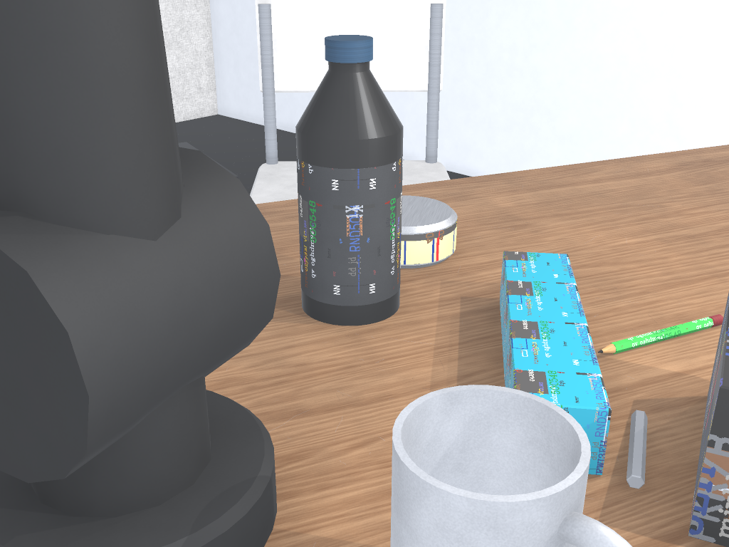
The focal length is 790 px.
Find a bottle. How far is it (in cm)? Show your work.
Pixel: (349, 191)
Edges: (349, 35), (349, 325)
Size in the image = 325 - 35 = 290 px
Real size ≈ 18.7 cm
Depth = focal length * real size / size in the image = 790 * 18.7 / 290 = 50.9 cm
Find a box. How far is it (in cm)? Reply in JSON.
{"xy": [552, 343], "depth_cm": 43.0}
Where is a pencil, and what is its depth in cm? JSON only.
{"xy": [663, 335], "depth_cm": 50.9}
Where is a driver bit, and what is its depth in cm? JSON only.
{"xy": [637, 450], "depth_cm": 39.4}
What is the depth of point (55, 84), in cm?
24.6
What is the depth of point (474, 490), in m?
0.315
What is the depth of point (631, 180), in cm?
83.6
